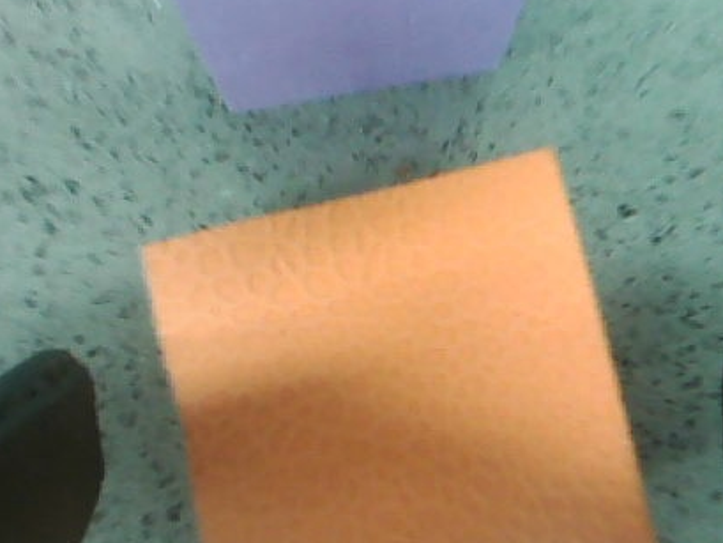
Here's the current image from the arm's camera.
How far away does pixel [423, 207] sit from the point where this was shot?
12.1 cm
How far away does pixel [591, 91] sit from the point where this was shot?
18.5 cm
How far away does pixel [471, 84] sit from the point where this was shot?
18.6 cm
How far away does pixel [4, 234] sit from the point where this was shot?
18.4 cm
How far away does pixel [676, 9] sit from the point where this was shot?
18.8 cm
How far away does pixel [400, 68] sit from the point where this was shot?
17.5 cm
